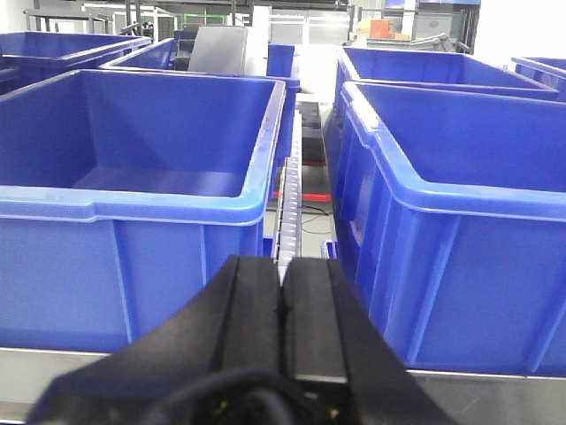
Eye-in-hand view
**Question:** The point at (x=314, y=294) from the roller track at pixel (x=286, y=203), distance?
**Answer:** ~0.533m

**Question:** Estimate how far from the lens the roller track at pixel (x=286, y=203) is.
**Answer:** ~0.633m

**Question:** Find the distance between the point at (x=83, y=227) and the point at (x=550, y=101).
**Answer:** ~0.632m

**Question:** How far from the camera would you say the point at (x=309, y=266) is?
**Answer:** ~0.111m

